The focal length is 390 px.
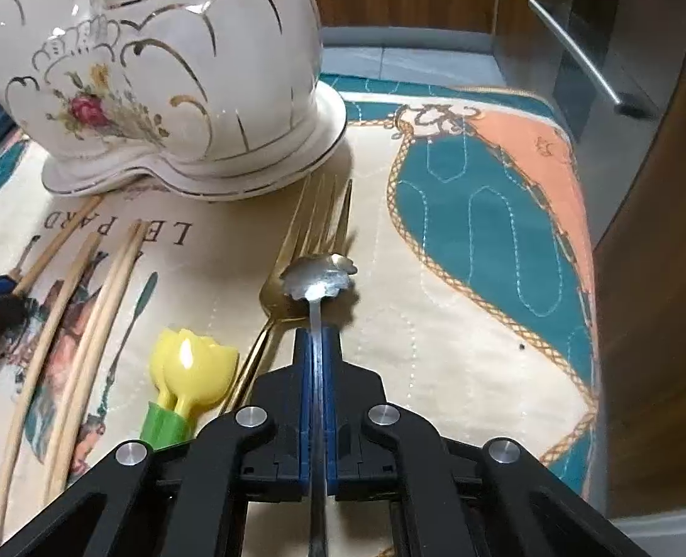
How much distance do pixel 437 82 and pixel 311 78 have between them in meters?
1.21

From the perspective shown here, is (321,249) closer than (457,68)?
Yes

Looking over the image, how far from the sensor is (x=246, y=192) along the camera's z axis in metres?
0.15

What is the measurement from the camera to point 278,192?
0.18 metres

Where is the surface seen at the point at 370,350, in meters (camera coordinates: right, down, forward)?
(0.009, 0.025, 0.131)

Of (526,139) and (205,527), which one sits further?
(526,139)

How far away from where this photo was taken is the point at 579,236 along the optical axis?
0.498 feet

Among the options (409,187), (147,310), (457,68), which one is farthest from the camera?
(457,68)

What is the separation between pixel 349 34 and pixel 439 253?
4.795 feet

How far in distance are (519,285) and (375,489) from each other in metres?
0.10

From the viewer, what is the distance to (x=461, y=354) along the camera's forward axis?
0.13m

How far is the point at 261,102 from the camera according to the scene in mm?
126

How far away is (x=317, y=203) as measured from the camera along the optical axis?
6.73 inches

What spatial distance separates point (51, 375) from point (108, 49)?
13.3 cm

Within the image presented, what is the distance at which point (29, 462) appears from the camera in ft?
0.34

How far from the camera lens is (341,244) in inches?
6.13

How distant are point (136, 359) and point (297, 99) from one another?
0.393 ft

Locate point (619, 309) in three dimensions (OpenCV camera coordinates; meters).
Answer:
(0.414, 0.056, 0.471)

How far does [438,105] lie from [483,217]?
0.09m

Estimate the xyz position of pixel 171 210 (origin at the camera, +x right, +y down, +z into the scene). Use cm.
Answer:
(-8.5, -3.3, 17.6)

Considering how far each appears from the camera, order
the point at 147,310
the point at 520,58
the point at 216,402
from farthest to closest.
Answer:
the point at 520,58 → the point at 147,310 → the point at 216,402

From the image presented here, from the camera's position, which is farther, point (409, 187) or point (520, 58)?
point (520, 58)

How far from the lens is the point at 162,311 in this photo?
14.5 centimetres
